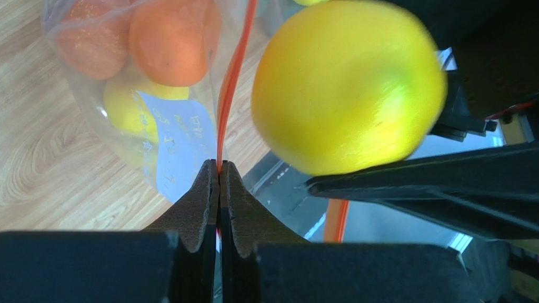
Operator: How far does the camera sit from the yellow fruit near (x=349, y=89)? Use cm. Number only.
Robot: 10.0
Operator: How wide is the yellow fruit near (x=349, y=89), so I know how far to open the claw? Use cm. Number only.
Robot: 6.0
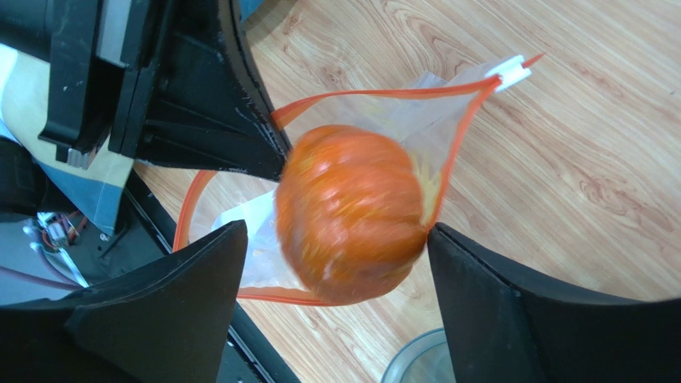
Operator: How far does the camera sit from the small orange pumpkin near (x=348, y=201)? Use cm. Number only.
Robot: 13.3
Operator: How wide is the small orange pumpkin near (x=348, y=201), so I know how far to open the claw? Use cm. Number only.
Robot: 6.3
